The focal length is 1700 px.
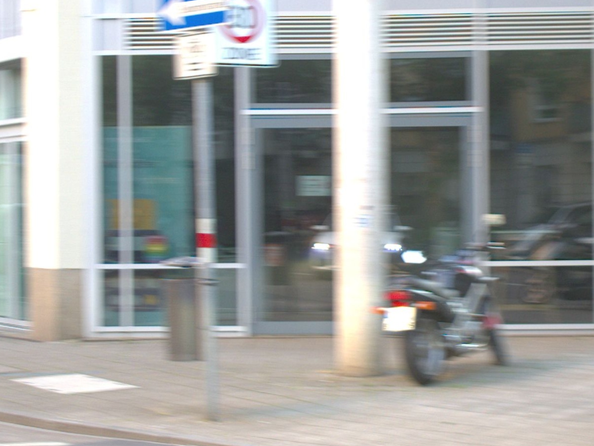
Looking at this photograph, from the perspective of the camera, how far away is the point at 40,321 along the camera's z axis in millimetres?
19263

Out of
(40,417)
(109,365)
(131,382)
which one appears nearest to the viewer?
(40,417)

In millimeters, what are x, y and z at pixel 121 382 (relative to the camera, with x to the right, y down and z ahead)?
(-1529, 1385, 14841)

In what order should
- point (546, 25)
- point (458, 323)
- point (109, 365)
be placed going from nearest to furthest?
point (458, 323) < point (109, 365) < point (546, 25)

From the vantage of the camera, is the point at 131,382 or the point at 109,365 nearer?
the point at 131,382

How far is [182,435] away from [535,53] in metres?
7.53

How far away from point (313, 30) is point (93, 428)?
22.5 feet

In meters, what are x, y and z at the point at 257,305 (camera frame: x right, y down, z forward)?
(-0.42, 0.86, 18.03)

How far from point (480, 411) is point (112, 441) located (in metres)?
2.95

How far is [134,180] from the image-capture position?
1797cm

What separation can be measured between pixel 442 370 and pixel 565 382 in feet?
4.12

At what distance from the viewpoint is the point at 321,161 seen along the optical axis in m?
17.9

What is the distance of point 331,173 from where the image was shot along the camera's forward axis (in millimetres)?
17936

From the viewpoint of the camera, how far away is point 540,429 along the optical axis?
39.8 ft

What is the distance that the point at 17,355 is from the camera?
679 inches

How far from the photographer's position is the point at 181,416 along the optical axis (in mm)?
12650

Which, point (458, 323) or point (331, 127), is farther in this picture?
point (331, 127)

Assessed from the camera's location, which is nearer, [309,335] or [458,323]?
[458,323]

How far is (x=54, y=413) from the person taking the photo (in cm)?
1307

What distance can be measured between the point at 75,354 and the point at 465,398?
16.7 ft

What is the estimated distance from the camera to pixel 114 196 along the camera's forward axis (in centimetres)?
1812

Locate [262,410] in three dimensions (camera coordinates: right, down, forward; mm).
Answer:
(-265, 1418, 12916)

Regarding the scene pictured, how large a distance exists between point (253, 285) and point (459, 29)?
3.43m
